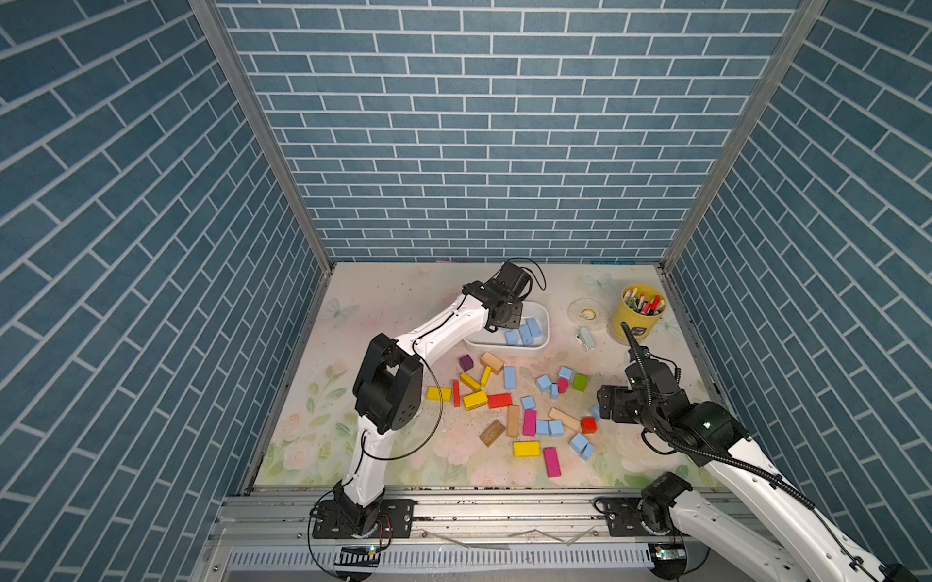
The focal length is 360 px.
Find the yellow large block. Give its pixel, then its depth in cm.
(473, 401), 89.8 cm
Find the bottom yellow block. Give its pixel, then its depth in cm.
(521, 449), 84.2 cm
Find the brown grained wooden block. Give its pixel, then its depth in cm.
(489, 437), 85.1 cm
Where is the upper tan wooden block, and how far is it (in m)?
(489, 360), 0.977 m
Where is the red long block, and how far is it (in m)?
(495, 401), 0.916 m
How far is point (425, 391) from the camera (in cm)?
93.6
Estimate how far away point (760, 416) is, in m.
0.86
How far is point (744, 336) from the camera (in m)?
0.91
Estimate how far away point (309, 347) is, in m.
1.03
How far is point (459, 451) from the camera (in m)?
0.85
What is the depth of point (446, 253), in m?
1.24
